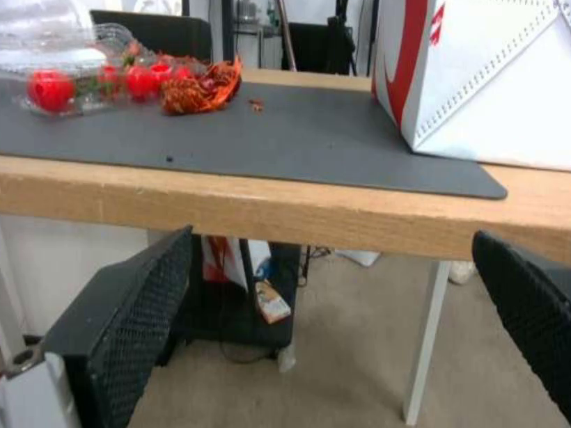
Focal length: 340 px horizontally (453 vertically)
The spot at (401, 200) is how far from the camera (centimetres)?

21.0 cm.

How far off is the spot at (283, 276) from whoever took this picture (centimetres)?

144.3 cm.

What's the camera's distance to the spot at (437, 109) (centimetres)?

26.9 cm.

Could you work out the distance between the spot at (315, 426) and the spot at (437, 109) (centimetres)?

93.6 cm.

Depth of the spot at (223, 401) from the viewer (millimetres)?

1077 mm.

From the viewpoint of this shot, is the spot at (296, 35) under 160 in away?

Yep.

